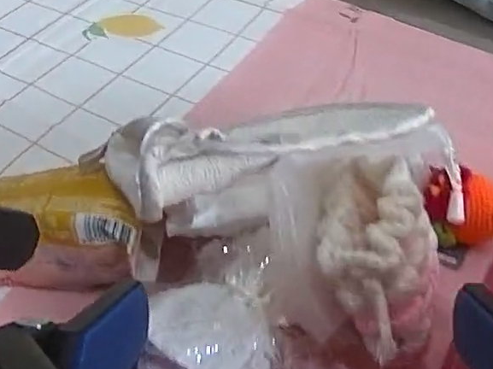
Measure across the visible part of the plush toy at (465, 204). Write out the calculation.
Physical span ≈ 4.8 cm
Edge pixels: (463, 166), (468, 246)
Span in the image = √((468 − 463)² + (246 − 166)²) = 80 px
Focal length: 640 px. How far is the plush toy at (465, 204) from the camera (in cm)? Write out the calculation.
Depth = focal length × physical span / span in the image = 640 × 4.8 / 80 = 38.4 cm
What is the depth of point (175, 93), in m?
0.46
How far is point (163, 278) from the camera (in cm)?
29.6
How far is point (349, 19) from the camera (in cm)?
57.6
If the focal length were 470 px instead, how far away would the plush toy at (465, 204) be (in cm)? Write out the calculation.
Depth = focal length × physical span / span in the image = 470 × 4.8 / 80 = 28.2 cm
